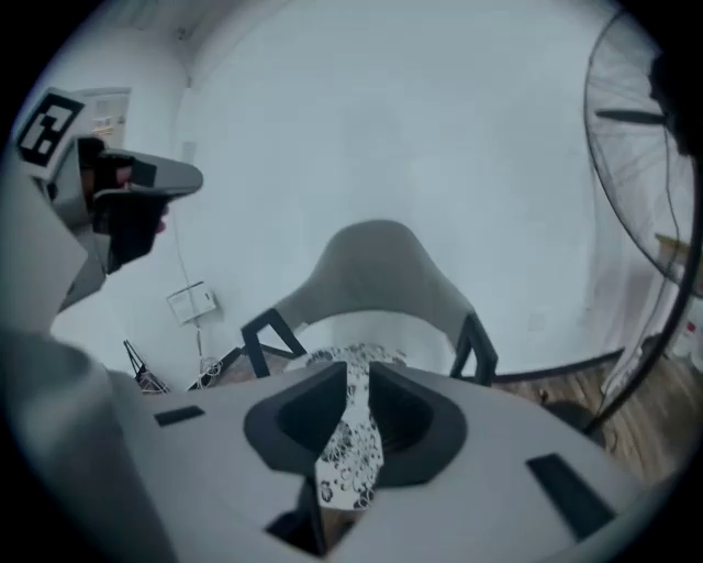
Range to the chair at (379, 269)? About 500 millimeters
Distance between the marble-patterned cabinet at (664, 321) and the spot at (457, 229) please I'd need a view that shows the marble-patterned cabinet, and this one doesn't.
How far is the spot at (494, 276) from where the picture was taken? About 488 millimeters
